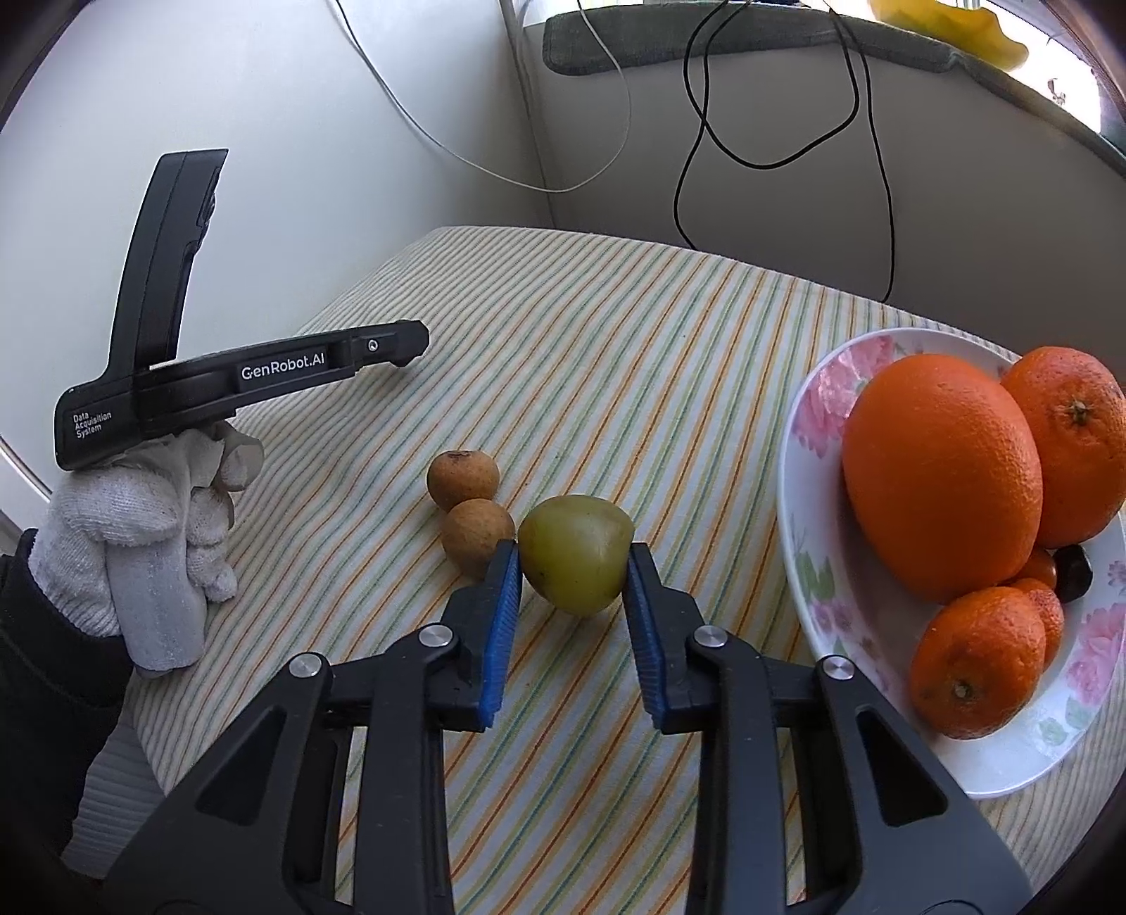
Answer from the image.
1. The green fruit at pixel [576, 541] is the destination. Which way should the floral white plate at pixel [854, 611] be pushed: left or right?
Left.
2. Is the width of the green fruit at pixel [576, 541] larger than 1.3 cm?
Yes.
